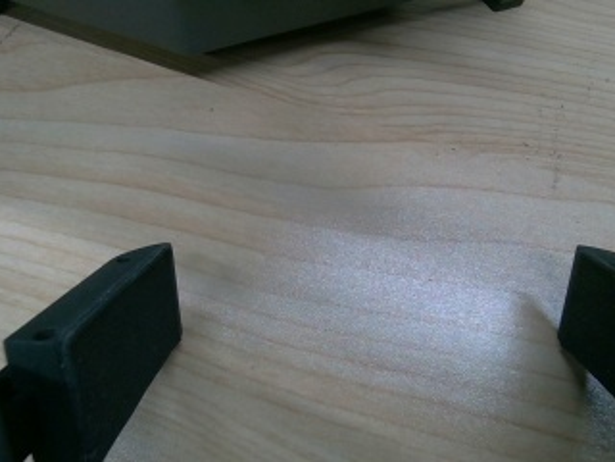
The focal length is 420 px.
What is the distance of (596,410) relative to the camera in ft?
0.249

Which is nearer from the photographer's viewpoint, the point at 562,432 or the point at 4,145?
the point at 562,432

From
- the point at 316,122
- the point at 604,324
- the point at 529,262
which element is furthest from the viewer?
the point at 316,122

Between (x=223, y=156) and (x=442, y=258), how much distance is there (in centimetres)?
5.9

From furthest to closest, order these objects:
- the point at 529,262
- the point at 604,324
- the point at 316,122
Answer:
the point at 316,122 → the point at 529,262 → the point at 604,324

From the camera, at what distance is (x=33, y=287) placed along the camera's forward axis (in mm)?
93

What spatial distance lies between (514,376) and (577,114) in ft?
0.249

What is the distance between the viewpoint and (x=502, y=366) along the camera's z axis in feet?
0.265

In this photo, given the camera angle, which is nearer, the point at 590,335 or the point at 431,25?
the point at 590,335

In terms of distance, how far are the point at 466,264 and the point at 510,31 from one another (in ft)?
0.273

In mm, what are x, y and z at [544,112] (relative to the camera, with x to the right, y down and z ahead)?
(66, -33, 111)

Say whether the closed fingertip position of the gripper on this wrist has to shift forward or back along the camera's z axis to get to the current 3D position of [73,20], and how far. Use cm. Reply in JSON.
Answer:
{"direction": "forward", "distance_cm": 2.4}

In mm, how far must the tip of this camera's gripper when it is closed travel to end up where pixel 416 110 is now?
42

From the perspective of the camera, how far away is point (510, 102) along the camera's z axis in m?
0.113

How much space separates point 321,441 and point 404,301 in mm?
32

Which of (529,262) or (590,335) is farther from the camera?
(529,262)

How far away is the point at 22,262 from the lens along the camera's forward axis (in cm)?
9.6

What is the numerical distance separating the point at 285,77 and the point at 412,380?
8.7 cm

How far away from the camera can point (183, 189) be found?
0.104 metres

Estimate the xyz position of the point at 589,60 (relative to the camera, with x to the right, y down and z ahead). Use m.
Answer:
(0.085, -0.051, 0.121)

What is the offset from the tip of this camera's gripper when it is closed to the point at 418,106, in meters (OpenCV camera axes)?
(0.015, -0.040, 0.001)

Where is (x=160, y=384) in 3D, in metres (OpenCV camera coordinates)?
(-0.028, 0.030, 0.082)

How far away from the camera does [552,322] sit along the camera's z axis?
0.276 ft

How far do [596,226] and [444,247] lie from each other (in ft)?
0.123

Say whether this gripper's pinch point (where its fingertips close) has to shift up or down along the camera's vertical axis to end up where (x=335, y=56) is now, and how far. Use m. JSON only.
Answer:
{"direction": "up", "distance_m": 0.058}

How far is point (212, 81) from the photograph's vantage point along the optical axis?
120 millimetres

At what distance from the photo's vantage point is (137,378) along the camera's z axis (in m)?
0.066
